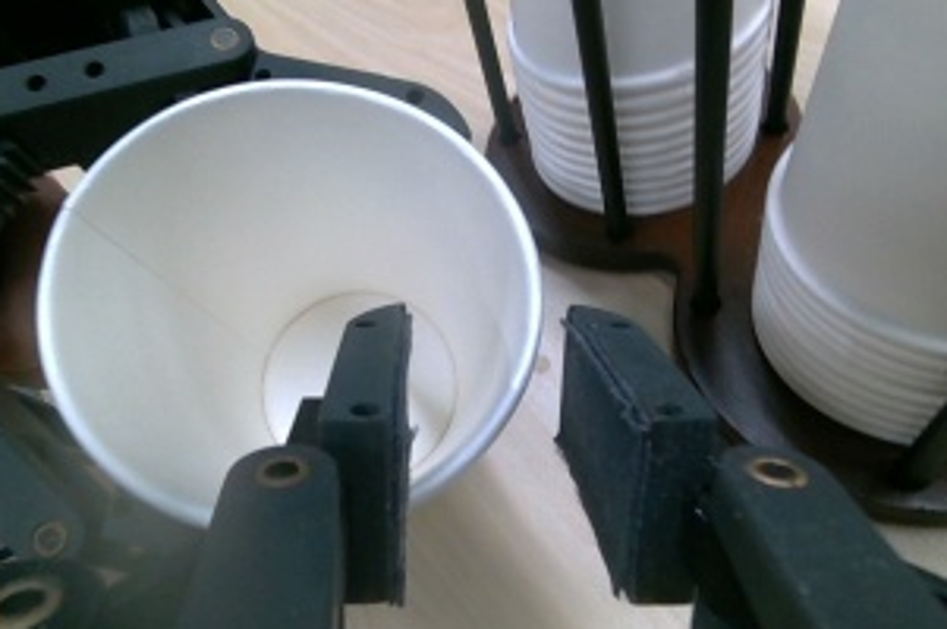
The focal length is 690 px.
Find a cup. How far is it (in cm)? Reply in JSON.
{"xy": [284, 278], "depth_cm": 14.8}
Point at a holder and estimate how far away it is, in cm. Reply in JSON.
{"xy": [772, 400], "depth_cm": 17.6}
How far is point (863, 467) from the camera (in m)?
0.16
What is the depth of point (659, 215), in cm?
21.8
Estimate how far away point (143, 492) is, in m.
0.09
